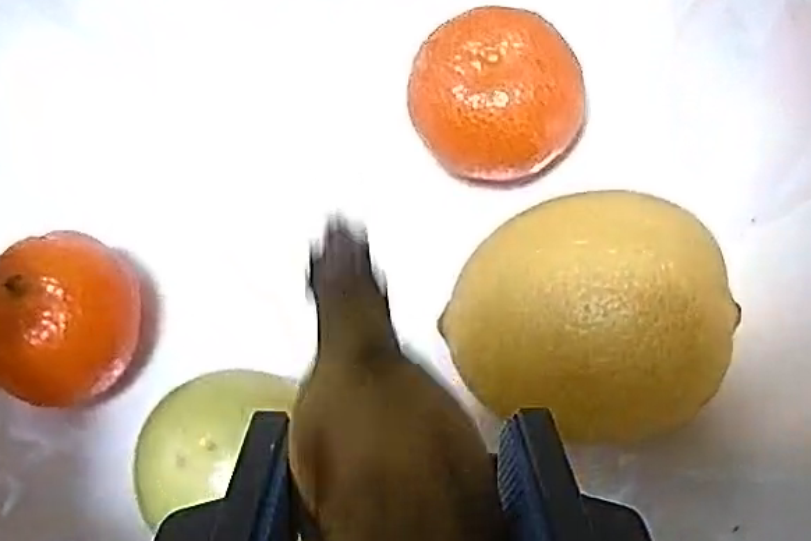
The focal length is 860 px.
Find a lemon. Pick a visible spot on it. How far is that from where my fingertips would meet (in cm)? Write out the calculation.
Where the fingertips would meet: at (406, 444), depth ≈ 12.9 cm
Lemon: at (598, 308), depth ≈ 16.0 cm
Forward = object depth - fingertip depth = 16.0 - 12.9 = 3.1 cm
Right of the fingertips ≈ 3.7 cm
Down from the fingertips ≈ -1.7 cm
Total distance = √(forward² + right² + down²) = √(3.1² + 3.7² + (-1.7)²) = 5.1 cm
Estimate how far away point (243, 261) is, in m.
0.24
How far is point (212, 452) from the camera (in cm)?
16.7
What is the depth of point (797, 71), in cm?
17.3
